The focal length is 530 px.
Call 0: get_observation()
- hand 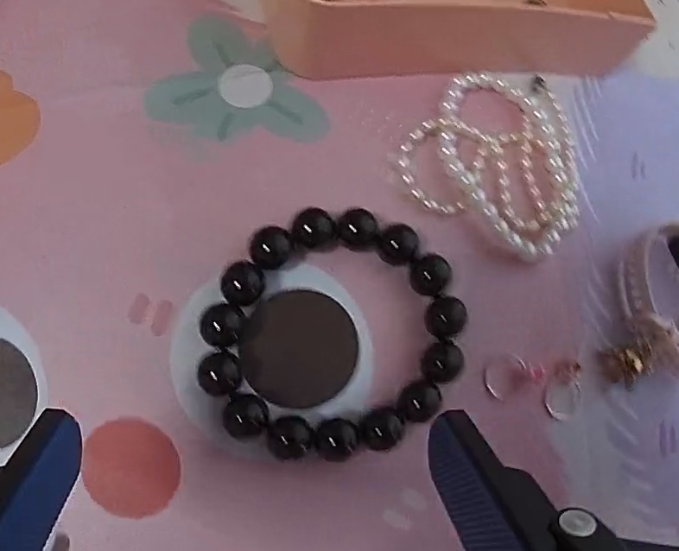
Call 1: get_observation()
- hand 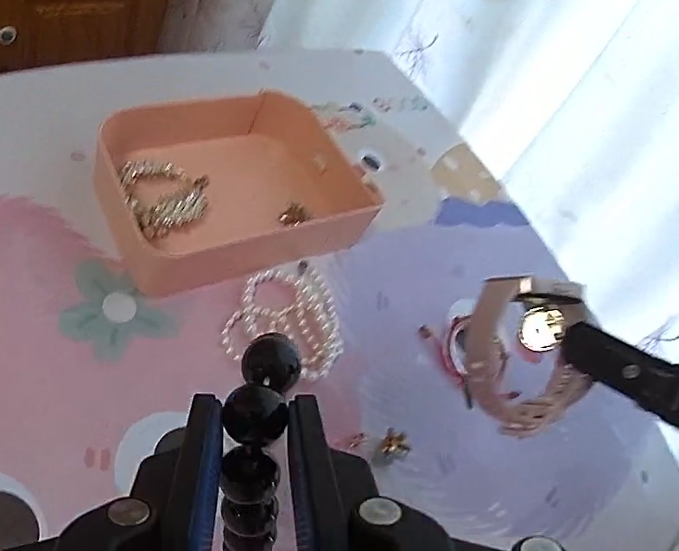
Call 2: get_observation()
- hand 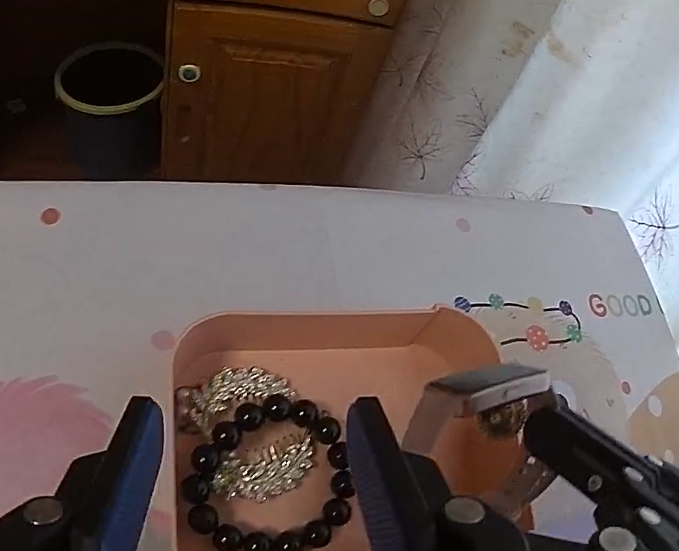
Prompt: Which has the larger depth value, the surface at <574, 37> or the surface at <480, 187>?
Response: The surface at <480, 187>

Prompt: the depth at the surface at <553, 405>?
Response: 17.9 cm

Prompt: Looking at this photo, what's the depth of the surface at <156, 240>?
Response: 32.0 cm

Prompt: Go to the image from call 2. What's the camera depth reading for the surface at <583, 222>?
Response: 45.4 cm

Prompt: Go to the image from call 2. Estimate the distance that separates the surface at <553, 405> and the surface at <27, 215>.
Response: 31.7 cm

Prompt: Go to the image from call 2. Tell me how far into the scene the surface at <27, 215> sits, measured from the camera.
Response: 30.0 cm

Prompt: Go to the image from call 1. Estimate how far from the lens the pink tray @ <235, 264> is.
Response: 34.3 cm

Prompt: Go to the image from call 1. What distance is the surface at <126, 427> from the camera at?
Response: 27.1 cm

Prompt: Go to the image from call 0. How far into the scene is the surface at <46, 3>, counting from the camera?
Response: 19.4 cm

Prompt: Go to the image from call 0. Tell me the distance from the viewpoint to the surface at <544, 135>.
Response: 21.9 cm

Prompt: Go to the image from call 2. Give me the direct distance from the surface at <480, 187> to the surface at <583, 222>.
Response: 15.4 cm

